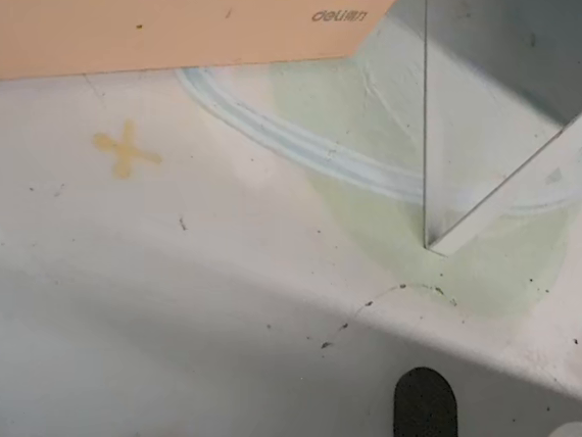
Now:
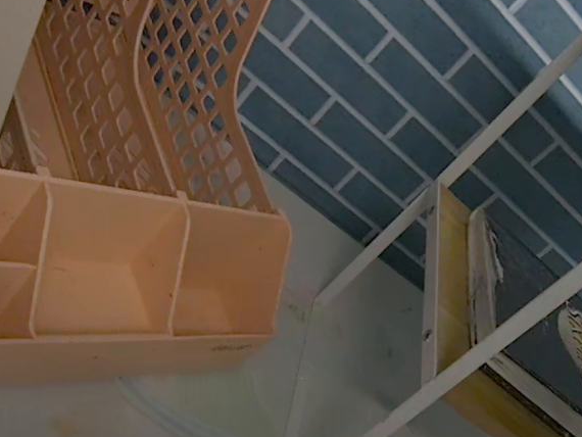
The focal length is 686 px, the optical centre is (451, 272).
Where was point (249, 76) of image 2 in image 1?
out of view
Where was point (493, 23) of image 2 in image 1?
out of view
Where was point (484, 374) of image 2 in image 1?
out of view
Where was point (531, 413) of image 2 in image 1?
out of view
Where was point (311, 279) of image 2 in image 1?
out of view
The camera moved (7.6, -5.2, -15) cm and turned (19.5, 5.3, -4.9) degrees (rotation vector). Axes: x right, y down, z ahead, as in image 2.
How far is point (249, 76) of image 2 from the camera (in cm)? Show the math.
In image 1: out of view, so can't triangulate
Estimated depth ≈ 64.4 cm
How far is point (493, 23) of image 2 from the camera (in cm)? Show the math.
In image 1: out of view, so can't triangulate
Estimated depth ≈ 62.1 cm
